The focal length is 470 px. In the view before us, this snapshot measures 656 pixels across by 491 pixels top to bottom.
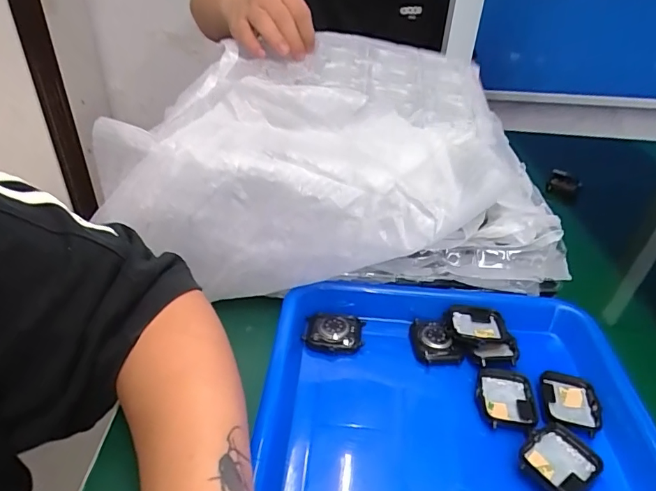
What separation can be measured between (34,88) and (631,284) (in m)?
1.31

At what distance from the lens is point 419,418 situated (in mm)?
355

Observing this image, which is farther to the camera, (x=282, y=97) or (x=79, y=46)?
(x=79, y=46)

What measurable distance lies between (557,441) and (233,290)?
254 millimetres

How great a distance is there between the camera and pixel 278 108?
37.6 cm

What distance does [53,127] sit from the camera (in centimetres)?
113.1

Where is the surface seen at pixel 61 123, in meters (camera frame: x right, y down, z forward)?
(-0.651, -0.297, 1.147)

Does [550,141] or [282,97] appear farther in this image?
[550,141]

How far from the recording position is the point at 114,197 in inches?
14.96

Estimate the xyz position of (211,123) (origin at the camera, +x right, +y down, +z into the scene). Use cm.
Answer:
(-9.3, -9.7, 37.3)

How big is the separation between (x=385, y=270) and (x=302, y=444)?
0.16 m

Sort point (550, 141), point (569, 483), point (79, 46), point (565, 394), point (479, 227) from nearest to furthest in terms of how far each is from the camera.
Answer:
point (569, 483), point (565, 394), point (479, 227), point (550, 141), point (79, 46)

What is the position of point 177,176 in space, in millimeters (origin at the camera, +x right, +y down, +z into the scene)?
(-114, -52, 355)

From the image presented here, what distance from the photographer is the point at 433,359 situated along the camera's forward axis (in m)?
0.36

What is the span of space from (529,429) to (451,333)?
8.9cm

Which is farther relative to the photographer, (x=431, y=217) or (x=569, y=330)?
(x=569, y=330)

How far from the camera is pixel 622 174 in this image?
2.660ft

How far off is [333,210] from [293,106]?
0.09 meters

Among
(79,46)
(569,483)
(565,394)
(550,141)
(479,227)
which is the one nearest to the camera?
(569,483)

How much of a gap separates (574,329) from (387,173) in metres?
0.20

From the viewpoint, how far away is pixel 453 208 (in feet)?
1.12

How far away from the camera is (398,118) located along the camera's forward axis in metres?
0.39

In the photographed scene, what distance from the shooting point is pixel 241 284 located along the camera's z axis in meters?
0.38
